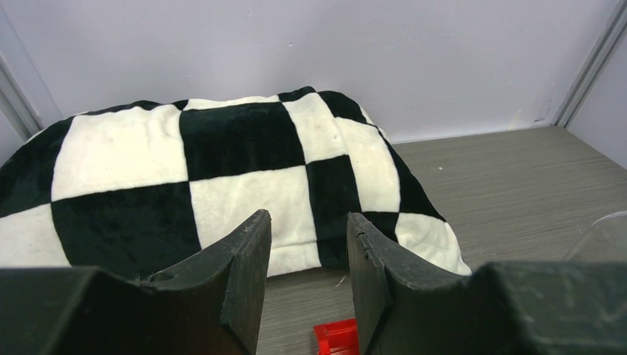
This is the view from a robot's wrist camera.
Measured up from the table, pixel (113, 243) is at 127 millimetres.
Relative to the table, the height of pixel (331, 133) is 191 millimetres.
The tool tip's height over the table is 314 millimetres.
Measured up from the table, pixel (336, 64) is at 186 millimetres.
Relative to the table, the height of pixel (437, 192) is 0 millimetres.
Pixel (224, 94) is 144 millimetres above the table.
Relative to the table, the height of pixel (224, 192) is 161 millimetres.
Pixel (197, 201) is 157 millimetres above the table.
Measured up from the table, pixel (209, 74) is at 186 millimetres.
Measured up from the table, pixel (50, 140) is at 201 millimetres.
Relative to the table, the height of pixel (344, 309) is 0 millimetres.
